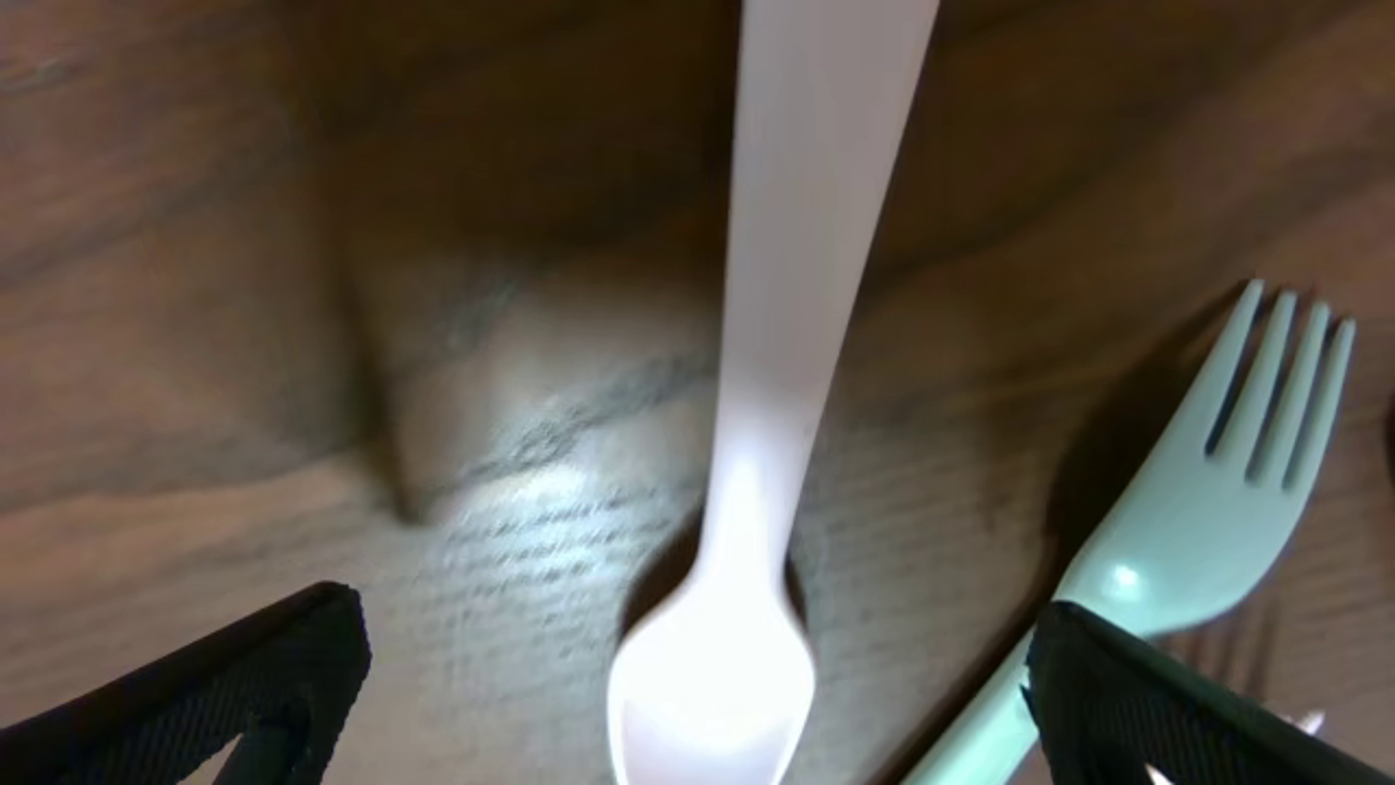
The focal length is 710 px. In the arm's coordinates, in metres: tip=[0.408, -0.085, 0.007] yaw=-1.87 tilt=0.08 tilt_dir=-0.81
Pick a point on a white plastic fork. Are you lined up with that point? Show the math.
White plastic fork: pixel (1184, 546)
Where the gripper would land: (686, 580)
Offset right in the image: about 0.067 m
Offset up in the image: about 0.012 m
Image right, in the arm's axes = (cos(yaw), sin(yaw)) = (cos(-1.87), sin(-1.87)) = (-0.295, -0.956)
Image up, in the arm's axes = (-sin(yaw), cos(yaw)) = (0.956, -0.295)
Move = offset right * image right + offset up * image up = 0.067 * (-0.295, -0.956) + 0.012 * (0.956, -0.295) = (-0.008, -0.068) m
New position = tip + move = (0.408, -0.085) + (-0.008, -0.068) = (0.400, -0.153) m
Length of the move = sqrt((-0.008)^2 + (-0.068)^2) = 0.068 m
Lined up (within 0.02 m)? 0.068 >= 0.02, so no
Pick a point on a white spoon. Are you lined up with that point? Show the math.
White spoon: pixel (709, 698)
Where the gripper would land: (686, 580)
Offset right in the image: about 0.003 m
Offset up in the image: about -0.024 m
Image right, in the arm's axes = (cos(yaw), sin(yaw)) = (cos(-1.87), sin(-1.87)) = (-0.295, -0.956)
Image up, in the arm's axes = (-sin(yaw), cos(yaw)) = (0.956, -0.295)
Move = offset right * image right + offset up * image up = 0.003 * (-0.295, -0.956) + (-0.024) * (0.956, -0.295) = (-0.024, 0.004) m
New position = tip + move = (0.408, -0.085) + (-0.024, 0.004) = (0.384, -0.081) m
Length of the move = sqrt((-0.024)^2 + 0.004^2) = 0.024 m
Lined up (within 0.02 m)? 0.024 >= 0.02, so no
